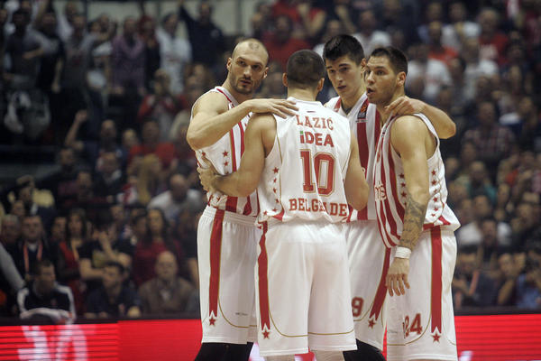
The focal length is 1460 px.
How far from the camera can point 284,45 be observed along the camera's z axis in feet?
78.8

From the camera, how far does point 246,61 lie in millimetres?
9812

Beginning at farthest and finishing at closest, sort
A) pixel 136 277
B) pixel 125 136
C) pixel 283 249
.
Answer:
pixel 125 136, pixel 136 277, pixel 283 249

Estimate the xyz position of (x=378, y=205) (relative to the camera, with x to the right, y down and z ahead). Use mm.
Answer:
(722, 166, 9805)

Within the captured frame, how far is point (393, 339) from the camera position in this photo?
9.47 m

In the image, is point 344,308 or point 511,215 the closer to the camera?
point 344,308

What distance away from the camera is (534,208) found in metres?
19.7

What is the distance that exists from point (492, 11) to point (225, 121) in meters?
16.8

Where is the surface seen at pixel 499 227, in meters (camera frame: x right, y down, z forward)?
(3.09, 0.64, 19.75)

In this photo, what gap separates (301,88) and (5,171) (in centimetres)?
1316

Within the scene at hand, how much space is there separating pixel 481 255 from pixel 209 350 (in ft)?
34.1

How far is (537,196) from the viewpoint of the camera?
795 inches

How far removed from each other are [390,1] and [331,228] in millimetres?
16628

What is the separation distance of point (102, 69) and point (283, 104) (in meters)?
15.1

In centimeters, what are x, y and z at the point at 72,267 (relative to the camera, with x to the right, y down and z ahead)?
(-235, 104, 1741)

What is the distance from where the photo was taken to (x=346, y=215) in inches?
356

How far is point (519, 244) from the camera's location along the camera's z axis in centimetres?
1937

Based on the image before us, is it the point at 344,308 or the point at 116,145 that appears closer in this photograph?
the point at 344,308

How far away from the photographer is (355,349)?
354 inches

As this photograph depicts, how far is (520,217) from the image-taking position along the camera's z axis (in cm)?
1958

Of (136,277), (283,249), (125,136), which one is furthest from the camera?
(125,136)

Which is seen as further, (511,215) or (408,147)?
(511,215)

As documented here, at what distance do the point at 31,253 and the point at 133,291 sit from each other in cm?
134
